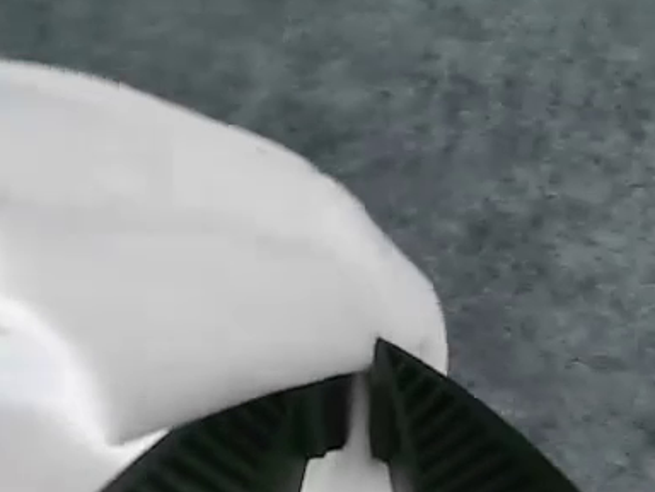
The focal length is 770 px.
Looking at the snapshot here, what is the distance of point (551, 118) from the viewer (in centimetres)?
15.6

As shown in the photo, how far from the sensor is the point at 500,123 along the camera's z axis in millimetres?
156

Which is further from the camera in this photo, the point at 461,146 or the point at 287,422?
the point at 461,146

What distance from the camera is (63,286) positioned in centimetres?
14.2

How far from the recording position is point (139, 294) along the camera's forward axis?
0.142m

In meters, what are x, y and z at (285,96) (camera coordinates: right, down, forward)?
(-0.008, -0.030, 0.157)

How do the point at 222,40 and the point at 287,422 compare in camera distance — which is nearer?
the point at 287,422

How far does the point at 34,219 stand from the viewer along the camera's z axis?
14.2 cm

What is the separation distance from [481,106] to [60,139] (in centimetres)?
8.0

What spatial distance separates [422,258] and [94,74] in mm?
76

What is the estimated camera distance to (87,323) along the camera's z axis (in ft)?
0.469

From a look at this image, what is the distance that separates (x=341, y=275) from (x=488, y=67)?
52mm

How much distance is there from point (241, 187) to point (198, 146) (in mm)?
11

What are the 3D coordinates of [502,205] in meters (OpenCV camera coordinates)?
(0.037, -0.008, 0.162)

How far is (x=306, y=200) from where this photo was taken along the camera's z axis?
141mm

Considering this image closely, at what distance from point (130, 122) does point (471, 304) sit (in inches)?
3.19

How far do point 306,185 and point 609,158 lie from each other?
0.065m

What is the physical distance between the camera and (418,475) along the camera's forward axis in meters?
0.101

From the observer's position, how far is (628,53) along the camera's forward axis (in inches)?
5.93

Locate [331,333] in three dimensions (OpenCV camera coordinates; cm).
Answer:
(0.1, 1.5, 13.6)
